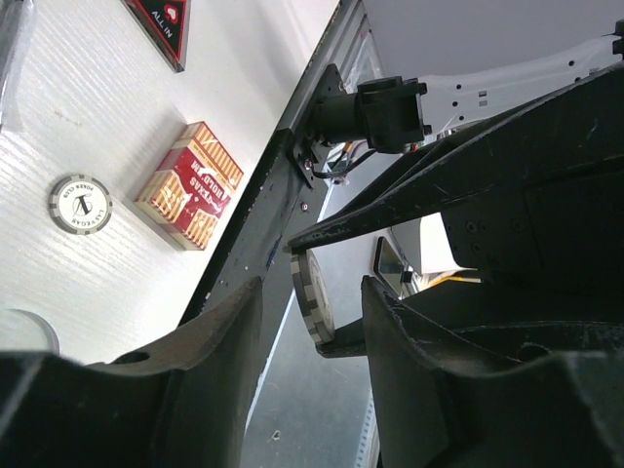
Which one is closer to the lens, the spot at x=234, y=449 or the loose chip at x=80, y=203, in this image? The spot at x=234, y=449
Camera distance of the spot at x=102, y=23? 10.5 inches
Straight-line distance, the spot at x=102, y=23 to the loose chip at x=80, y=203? 5.1 inches
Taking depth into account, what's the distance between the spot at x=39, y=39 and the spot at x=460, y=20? 26.0 inches
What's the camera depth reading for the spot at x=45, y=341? 9.0 inches
